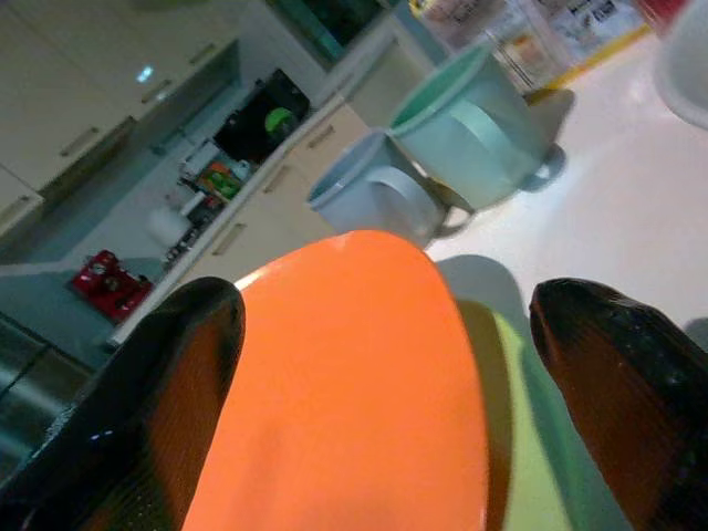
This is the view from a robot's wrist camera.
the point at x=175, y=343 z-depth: 7.0 cm
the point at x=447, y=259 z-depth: 28.7 cm
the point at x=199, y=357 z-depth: 7.5 cm
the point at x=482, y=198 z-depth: 27.9 cm
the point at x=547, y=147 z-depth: 28.5 cm
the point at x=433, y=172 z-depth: 27.9 cm
